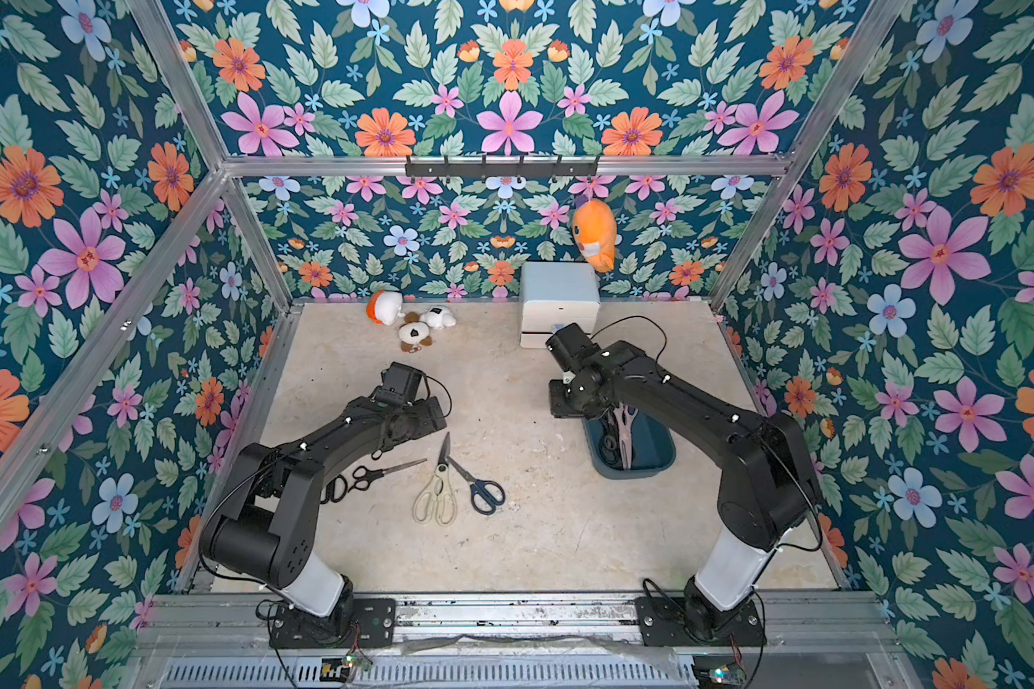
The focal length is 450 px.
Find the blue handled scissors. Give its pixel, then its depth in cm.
(485, 495), 89.2 cm
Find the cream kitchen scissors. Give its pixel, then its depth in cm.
(438, 503), 87.8 cm
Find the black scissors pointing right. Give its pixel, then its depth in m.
(361, 476), 0.917 m
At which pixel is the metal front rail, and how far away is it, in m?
(200, 640), 0.740 m
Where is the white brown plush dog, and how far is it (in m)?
(414, 333), 1.113 m
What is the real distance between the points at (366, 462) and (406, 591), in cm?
26.2
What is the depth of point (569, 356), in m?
0.730
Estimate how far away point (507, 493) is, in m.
0.897
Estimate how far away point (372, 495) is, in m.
0.896
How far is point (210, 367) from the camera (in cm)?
95.8
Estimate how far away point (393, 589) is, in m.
0.794
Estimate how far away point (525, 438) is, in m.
0.971
